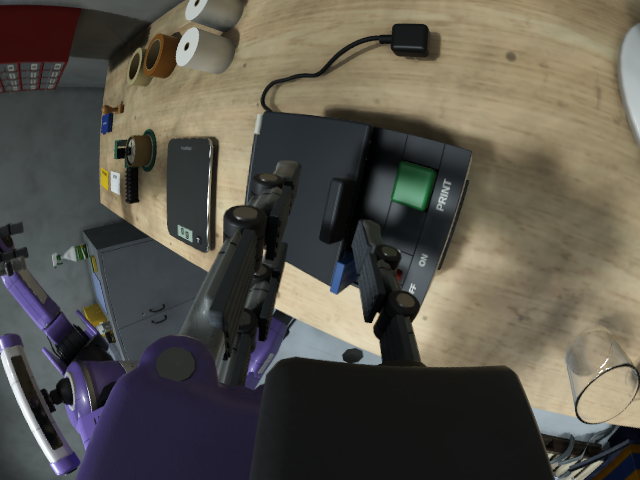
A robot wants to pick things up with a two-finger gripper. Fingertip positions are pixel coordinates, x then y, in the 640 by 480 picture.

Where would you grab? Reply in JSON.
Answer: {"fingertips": [[368, 33], [371, 66]]}

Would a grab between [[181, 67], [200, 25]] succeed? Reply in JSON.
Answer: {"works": false, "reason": "slips"}

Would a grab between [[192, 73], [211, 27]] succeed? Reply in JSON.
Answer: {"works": true}

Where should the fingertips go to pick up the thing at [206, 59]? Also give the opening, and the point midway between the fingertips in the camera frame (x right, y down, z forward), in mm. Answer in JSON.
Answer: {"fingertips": [[192, 73], [210, 27]], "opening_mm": 90, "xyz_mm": [-204, -326, 364]}

